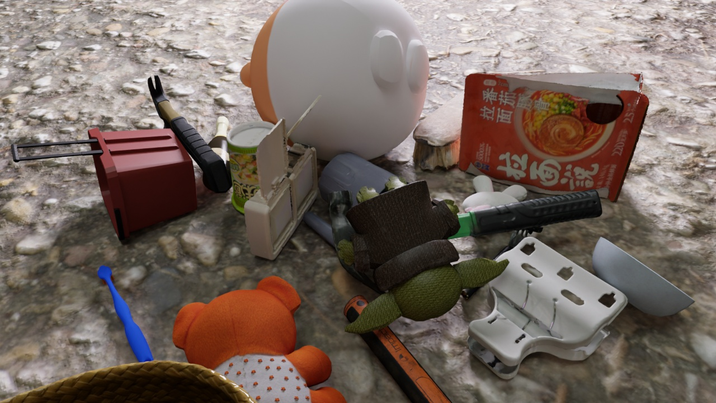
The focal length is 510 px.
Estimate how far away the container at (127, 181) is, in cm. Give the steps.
Endpoints: (16, 161), (171, 129)
Physical size ≈ 21.6 cm
Size in pixels = √((171 - 16)² + (161 - 129)²) = 158 px
Distance from the camera = focal length · physical size / size in pixels = 510 · 21.6 / 158 = 69.7 cm
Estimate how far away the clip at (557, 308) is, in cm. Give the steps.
Endpoints: (571, 260), (498, 377)
Physical size ≈ 14.4 cm
Size in pixels = √((571 - 498)² + (377 - 260)²) = 138 px
Distance from the camera = focal length · physical size / size in pixels = 510 · 14.4 / 138 = 53.2 cm
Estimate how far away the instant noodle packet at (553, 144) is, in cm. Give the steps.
Endpoints: (460, 134), (640, 134)
Physical size ≈ 24.6 cm
Size in pixels = 640 - 460 = 180 px
Distance from the camera = focal length · physical size / size in pixels = 510 · 24.6 / 180 = 69.7 cm
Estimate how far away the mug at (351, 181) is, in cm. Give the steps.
Endpoints: (369, 161), (311, 227)
Physical size ≈ 11.6 cm
Size in pixels = √((369 - 311)² + (227 - 161)²) = 88 px
Distance from the camera = focal length · physical size / size in pixels = 510 · 11.6 / 88 = 67.2 cm
